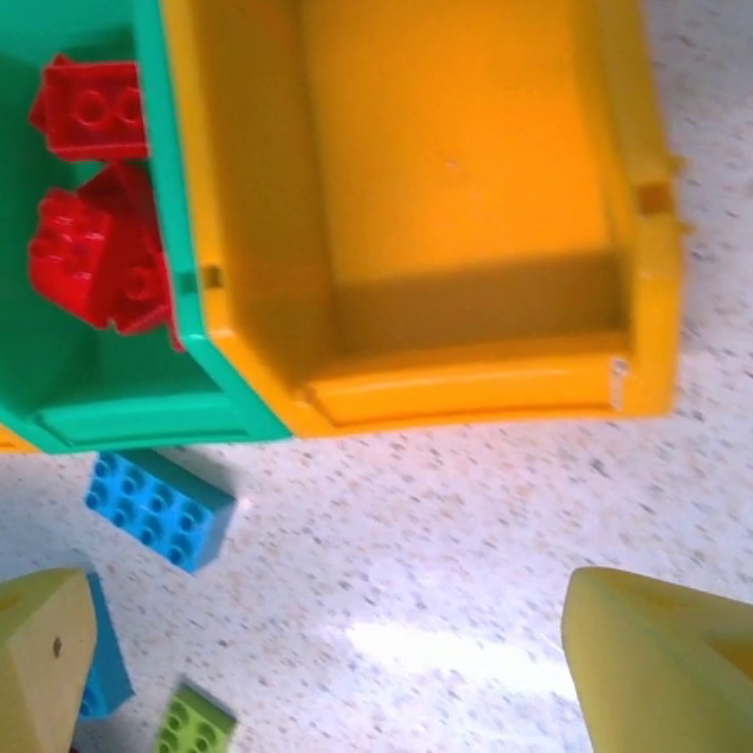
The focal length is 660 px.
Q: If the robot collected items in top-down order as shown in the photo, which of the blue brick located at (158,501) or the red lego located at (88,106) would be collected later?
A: the blue brick
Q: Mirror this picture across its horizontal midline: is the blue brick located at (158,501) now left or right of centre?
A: left
